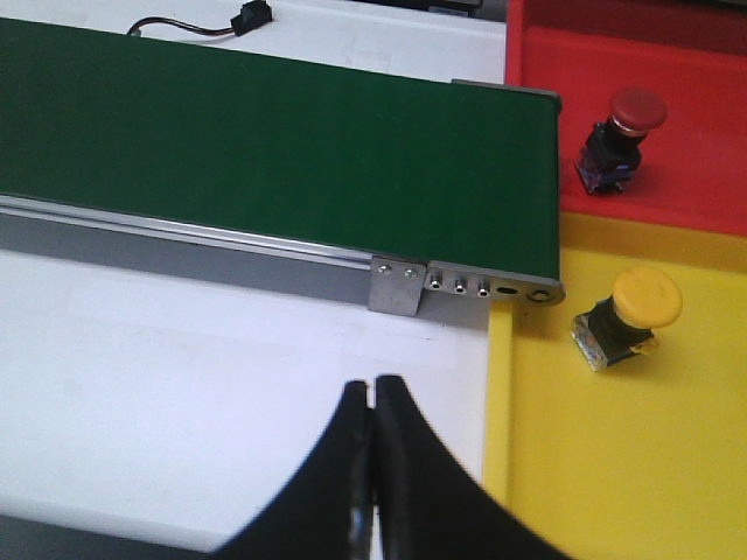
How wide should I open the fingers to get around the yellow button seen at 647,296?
Roughly 0.037 metres.
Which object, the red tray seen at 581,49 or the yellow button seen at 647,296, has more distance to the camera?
The red tray is farther.
